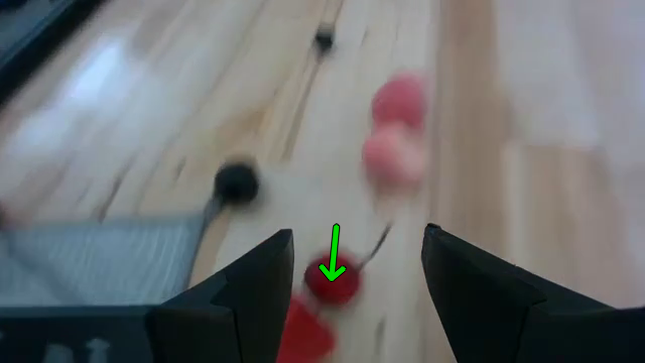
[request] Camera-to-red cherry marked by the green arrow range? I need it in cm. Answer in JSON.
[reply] {"value_cm": 13.0}
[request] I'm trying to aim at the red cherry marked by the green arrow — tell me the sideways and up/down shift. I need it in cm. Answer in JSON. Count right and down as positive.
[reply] {"right_cm": -0.8, "down_cm": 2.4}
